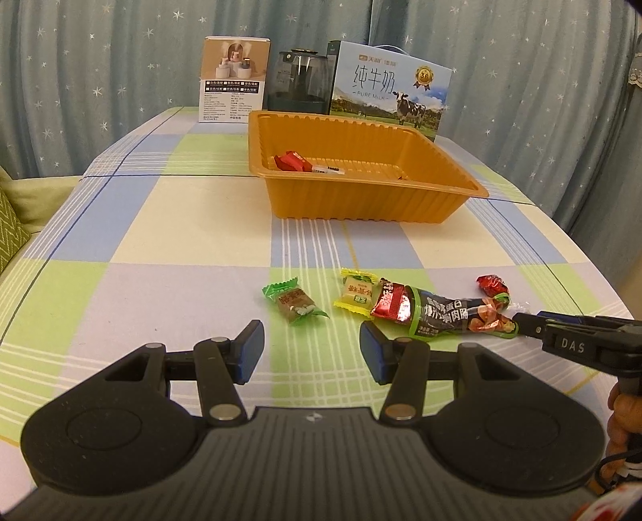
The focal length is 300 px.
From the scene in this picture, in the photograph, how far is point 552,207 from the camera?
3.283 ft

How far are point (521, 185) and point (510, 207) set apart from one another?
828 millimetres

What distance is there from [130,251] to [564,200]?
160.1 centimetres

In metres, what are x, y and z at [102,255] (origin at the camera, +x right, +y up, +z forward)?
(-0.194, -0.001, 0.227)

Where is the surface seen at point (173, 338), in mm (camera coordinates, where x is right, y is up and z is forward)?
(-94, -57, 182)

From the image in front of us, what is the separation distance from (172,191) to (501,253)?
416mm

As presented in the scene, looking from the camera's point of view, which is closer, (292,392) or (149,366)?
(149,366)

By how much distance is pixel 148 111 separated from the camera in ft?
2.348

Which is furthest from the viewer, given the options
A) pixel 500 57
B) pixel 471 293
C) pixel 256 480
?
pixel 500 57

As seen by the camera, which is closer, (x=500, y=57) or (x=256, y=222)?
(x=256, y=222)

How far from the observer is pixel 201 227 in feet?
0.928

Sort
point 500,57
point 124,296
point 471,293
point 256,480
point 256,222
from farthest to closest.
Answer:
point 500,57 > point 256,222 > point 471,293 > point 124,296 > point 256,480

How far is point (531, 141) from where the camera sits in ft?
3.053

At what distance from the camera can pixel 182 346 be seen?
17.9 cm

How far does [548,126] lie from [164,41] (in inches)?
54.89

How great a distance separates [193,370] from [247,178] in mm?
320

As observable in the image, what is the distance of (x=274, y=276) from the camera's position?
245 millimetres

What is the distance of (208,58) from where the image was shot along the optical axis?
47.5 cm

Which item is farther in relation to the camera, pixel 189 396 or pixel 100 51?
pixel 100 51

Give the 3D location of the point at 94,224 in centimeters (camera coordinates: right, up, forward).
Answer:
(-23.5, 3.1, 25.8)

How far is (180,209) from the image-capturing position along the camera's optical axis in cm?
30.0

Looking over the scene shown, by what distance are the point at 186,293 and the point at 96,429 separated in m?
0.178

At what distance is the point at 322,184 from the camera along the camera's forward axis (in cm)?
27.6
